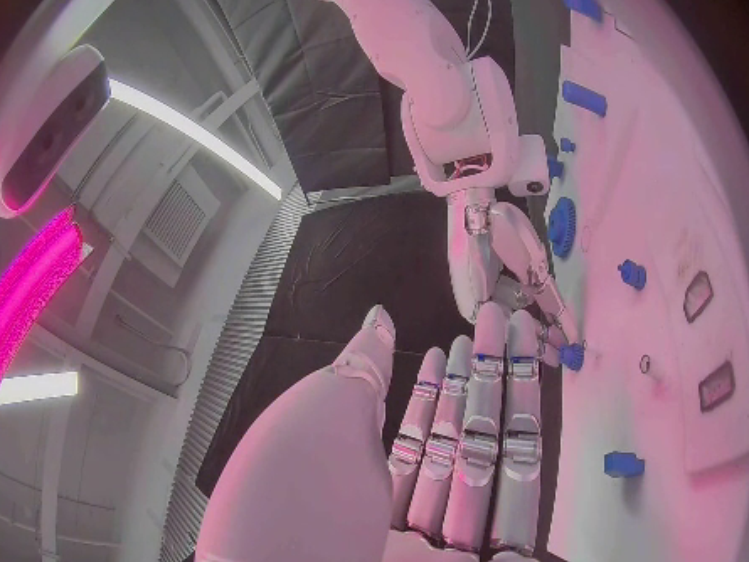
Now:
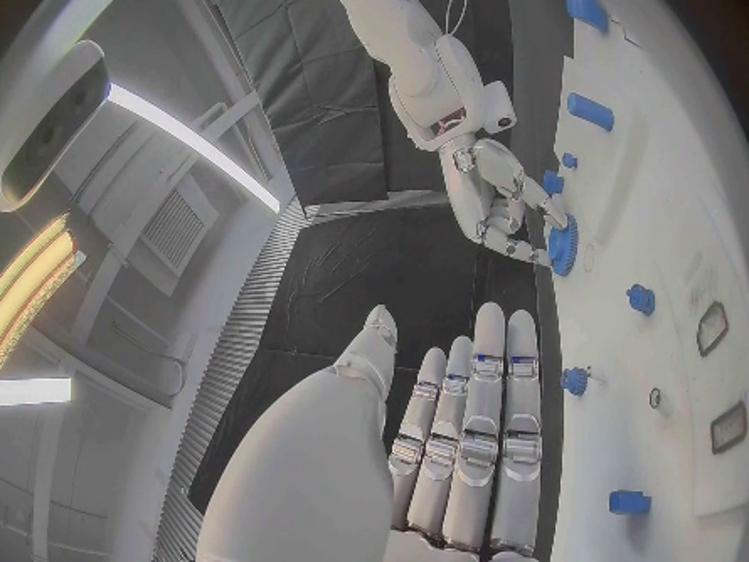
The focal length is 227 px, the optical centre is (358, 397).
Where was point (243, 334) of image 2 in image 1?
[247, 321]
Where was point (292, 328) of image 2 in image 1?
[296, 314]
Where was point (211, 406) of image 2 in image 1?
[217, 394]
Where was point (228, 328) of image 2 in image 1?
[232, 317]
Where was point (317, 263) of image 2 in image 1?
[320, 249]
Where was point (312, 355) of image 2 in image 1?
[315, 341]
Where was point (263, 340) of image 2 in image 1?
[267, 327]
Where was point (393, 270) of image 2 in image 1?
[396, 254]
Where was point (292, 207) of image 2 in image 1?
[294, 194]
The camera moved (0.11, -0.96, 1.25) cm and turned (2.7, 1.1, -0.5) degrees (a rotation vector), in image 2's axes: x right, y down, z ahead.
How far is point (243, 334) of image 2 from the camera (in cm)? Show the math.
Match in image 1: (247, 321)
Lens distortion: too large to triangulate
Depth ≈ 135.0 cm
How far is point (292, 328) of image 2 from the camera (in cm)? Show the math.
Match in image 1: (296, 314)
Lens distortion: too large to triangulate
Depth ≈ 111.5 cm
